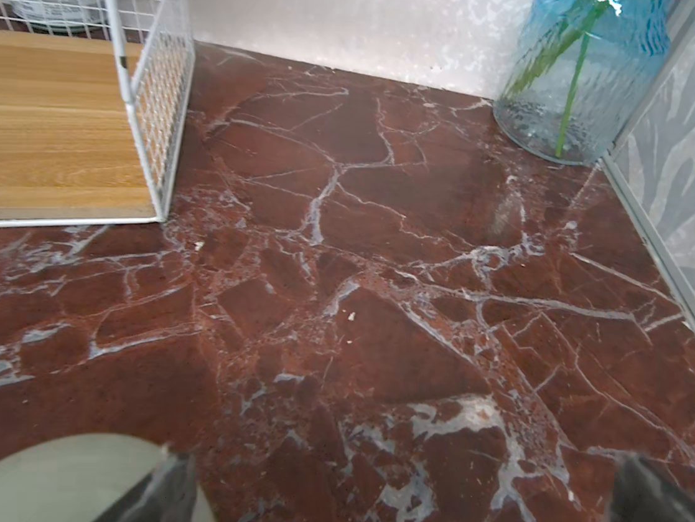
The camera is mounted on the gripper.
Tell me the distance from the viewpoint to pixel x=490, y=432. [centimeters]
Roughly 22.1cm.

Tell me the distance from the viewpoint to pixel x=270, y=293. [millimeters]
I'd say 257mm.

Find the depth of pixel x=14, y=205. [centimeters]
Depth: 25.7cm.

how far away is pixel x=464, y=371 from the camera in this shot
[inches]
9.5in from the camera.

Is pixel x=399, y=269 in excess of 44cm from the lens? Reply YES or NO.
NO.

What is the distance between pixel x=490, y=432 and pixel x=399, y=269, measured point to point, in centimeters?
It's about 10.7cm.

